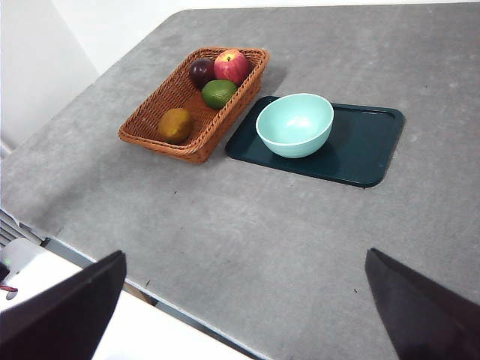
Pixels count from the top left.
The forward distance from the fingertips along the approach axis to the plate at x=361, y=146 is 403 mm.
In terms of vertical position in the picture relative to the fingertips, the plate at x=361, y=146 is further up.
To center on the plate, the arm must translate right.
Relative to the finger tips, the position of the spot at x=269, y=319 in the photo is lower.
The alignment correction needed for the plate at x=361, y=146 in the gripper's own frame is 178 mm to the right and 71 mm down.
